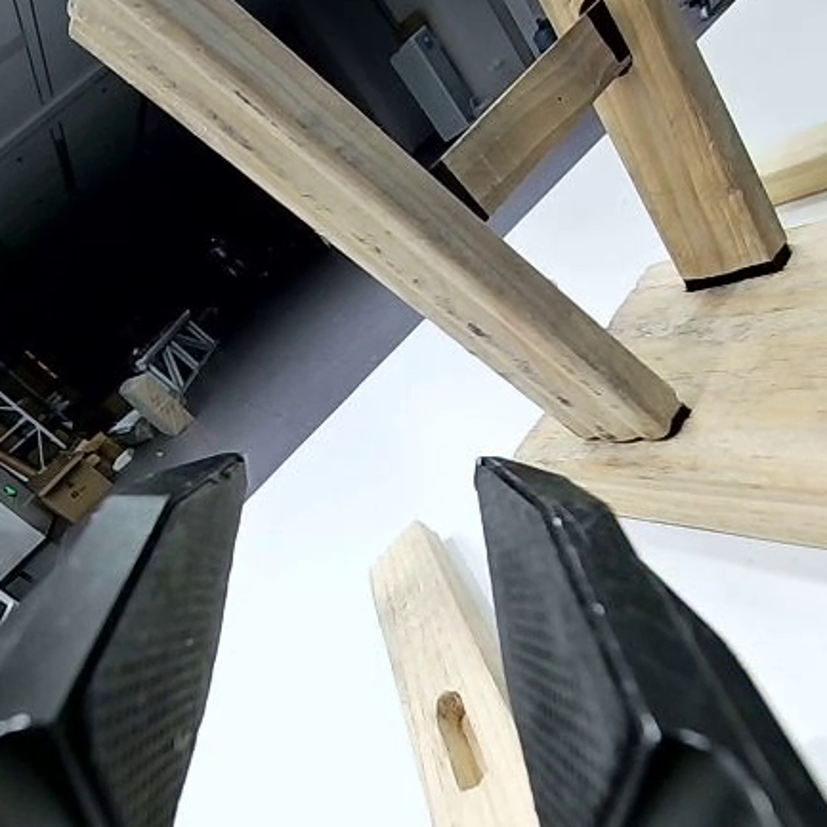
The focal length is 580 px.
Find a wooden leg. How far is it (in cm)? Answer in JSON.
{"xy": [148, 14], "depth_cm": 13.8}
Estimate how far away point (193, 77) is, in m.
0.14
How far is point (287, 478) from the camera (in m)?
0.47
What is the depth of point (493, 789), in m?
0.15
